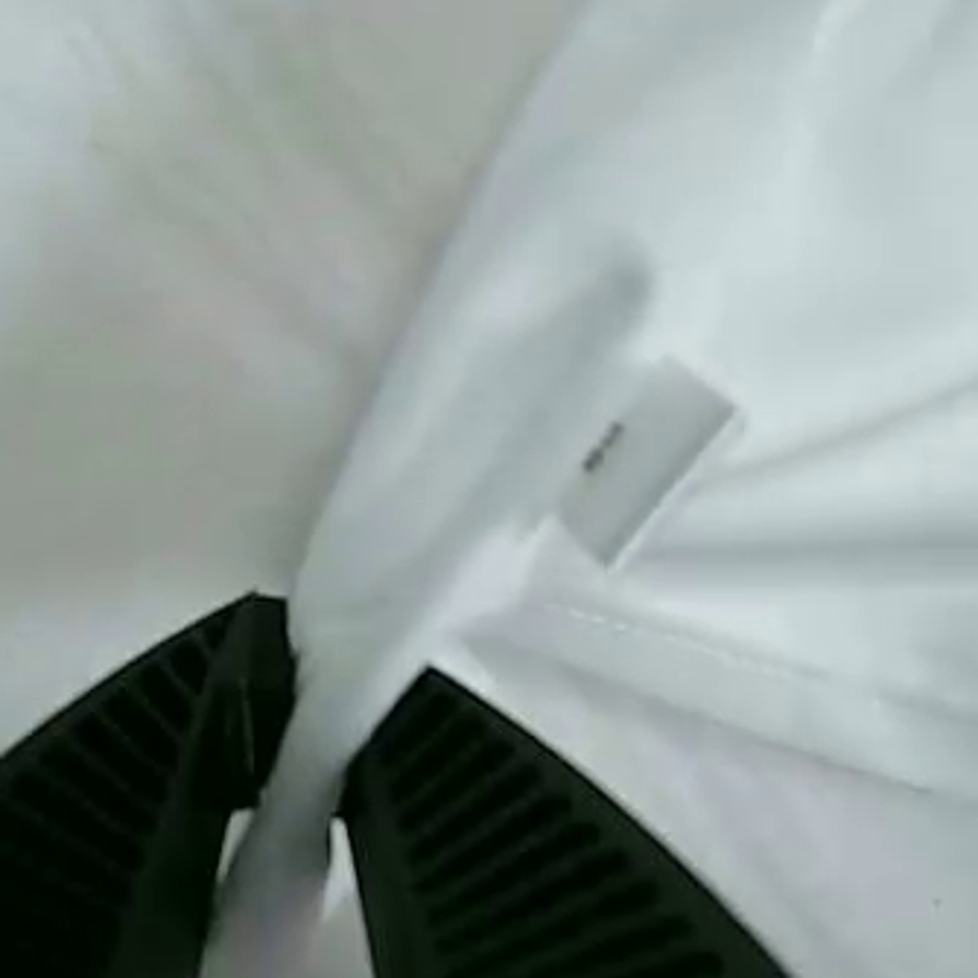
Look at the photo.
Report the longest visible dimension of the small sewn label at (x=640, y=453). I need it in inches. Around 0.9 inches.
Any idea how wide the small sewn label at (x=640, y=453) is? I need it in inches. Around 0.4 inches.
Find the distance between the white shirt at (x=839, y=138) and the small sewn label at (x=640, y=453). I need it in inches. Around 1.6 inches.
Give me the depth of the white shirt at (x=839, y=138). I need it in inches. Around 5.9 inches.
